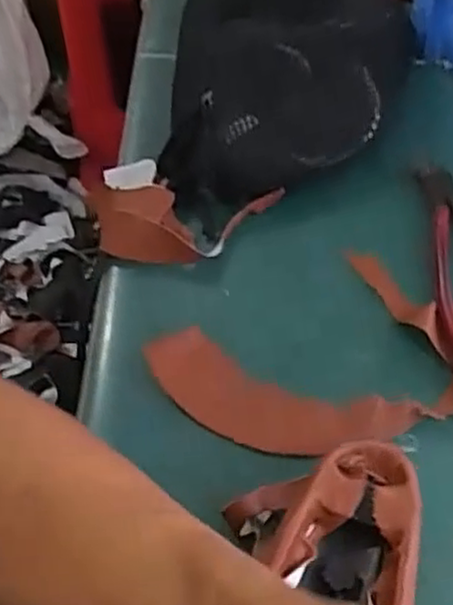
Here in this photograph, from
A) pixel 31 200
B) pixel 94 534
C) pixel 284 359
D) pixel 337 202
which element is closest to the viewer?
pixel 94 534

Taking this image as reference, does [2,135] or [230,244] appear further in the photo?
[2,135]

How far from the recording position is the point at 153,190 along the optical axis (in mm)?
428

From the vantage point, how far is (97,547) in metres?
0.23

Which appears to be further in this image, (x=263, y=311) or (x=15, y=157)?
(x=15, y=157)

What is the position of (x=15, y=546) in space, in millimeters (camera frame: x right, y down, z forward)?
(-73, 86, 245)

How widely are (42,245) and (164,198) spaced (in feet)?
3.37

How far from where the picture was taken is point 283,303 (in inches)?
15.76

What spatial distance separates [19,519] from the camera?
0.800ft

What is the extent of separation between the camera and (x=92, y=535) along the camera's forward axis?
231 mm

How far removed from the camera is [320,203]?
44.2 cm

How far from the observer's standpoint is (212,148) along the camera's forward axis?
444 millimetres

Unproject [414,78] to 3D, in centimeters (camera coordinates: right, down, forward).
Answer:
(13.6, -15.8, 51.4)

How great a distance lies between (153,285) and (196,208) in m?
0.06

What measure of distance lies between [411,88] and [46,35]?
4.090ft

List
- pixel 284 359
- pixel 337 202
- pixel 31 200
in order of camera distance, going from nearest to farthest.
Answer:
pixel 284 359 < pixel 337 202 < pixel 31 200

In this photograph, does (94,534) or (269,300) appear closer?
(94,534)

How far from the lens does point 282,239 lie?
1.394 ft

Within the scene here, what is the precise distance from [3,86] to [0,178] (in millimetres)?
180

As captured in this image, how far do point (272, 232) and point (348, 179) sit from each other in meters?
0.06

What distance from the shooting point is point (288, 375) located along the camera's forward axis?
388 mm

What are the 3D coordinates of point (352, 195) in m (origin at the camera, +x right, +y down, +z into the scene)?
(0.080, -0.065, 0.444)

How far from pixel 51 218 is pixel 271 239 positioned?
1.08 metres
